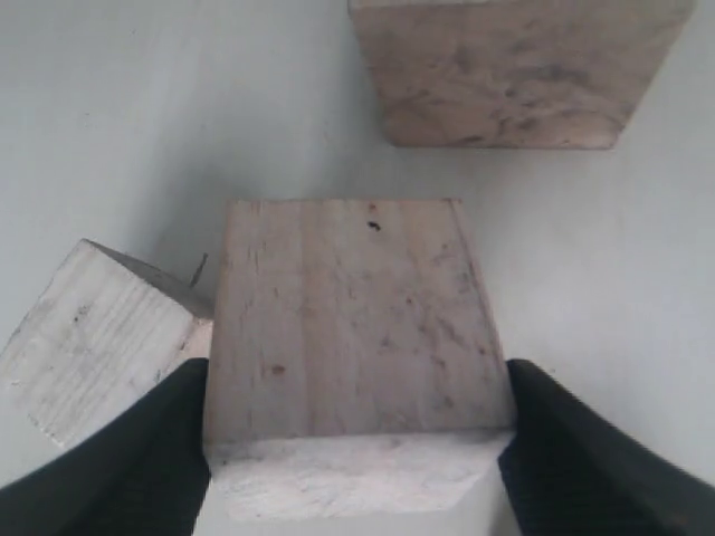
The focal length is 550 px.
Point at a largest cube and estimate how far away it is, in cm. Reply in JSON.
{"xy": [514, 67], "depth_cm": 15.1}
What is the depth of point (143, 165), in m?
0.233
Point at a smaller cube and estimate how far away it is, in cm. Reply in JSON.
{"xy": [95, 340], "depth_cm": 16.1}
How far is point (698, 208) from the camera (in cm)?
18.0
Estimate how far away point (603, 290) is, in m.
0.180
